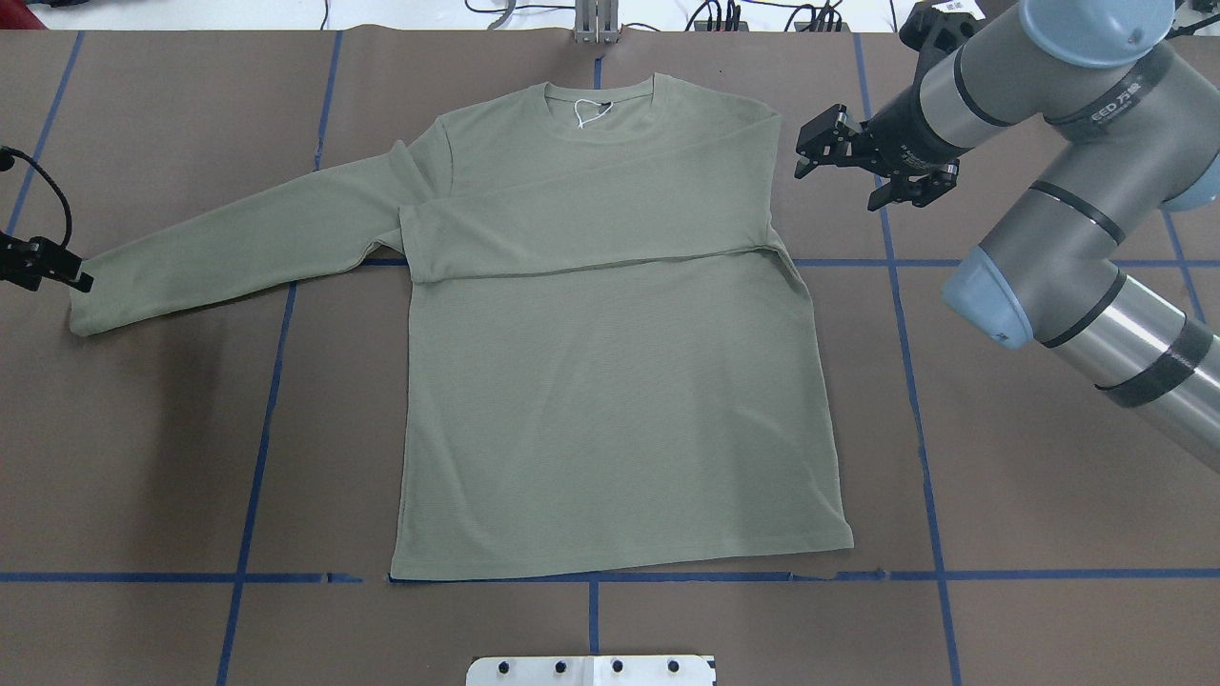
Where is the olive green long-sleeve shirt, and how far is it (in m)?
(608, 365), 0.850 m
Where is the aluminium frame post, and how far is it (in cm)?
(596, 21), 99.2 cm
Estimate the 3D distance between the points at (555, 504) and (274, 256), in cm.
50.5
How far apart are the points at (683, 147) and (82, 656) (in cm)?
94.9
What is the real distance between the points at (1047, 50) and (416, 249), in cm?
70.5
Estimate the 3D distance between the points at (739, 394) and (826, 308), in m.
0.176
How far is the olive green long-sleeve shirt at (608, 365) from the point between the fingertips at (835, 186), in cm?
34.1
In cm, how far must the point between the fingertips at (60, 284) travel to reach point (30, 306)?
6.5
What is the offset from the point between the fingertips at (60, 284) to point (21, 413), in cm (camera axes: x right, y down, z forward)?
-2.9, 16.0, -2.3
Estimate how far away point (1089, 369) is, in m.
0.494
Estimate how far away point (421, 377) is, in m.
0.830
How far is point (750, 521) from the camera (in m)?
0.781
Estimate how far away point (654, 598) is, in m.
0.748
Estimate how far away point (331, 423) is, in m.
0.820
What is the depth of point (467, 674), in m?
0.711
